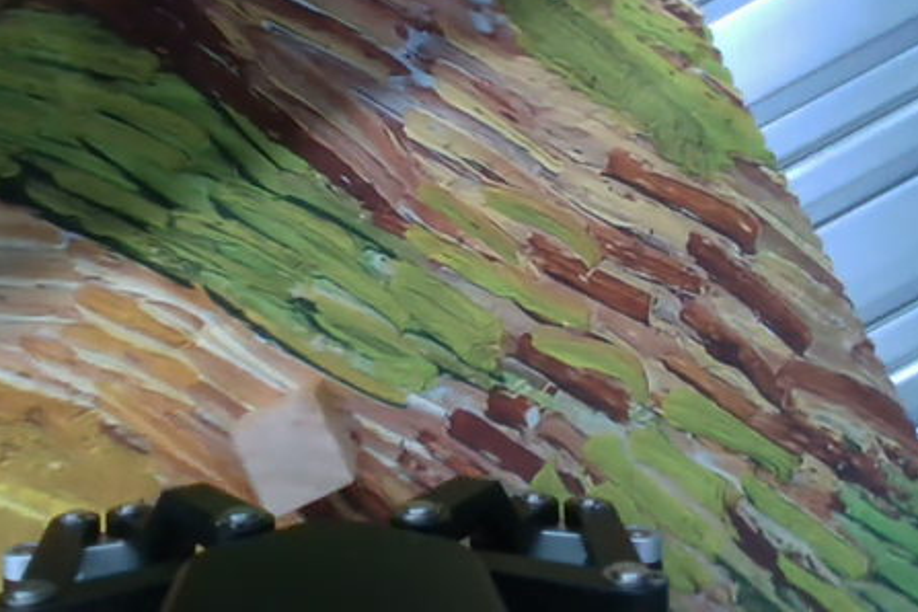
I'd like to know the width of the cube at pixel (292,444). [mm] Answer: Roughly 33 millimeters
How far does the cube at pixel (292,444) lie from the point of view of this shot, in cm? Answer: Roughly 29.4 centimeters
